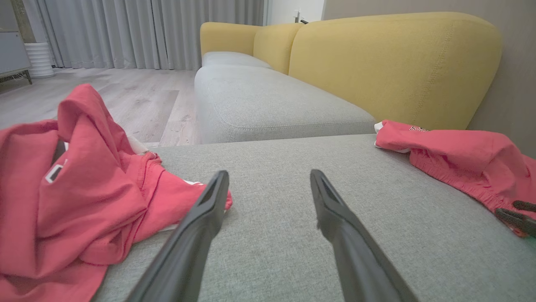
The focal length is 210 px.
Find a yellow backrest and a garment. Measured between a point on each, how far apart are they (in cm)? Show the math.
Yellow backrest: pixel (408, 64), depth: about 63.2 cm
Garment: pixel (473, 160), depth: about 25.4 cm
Gap across the image: about 35.1 cm
Depth gap = 63.2 - 25.4 = 37.8 cm
Distance = sqrt(gap across the image^2 + depth gap^2) = sqrt(35.1^2 + 37.8^2) = 51.6 cm
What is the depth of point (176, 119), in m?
1.387
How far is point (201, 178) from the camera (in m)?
0.248
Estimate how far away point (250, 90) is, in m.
0.731
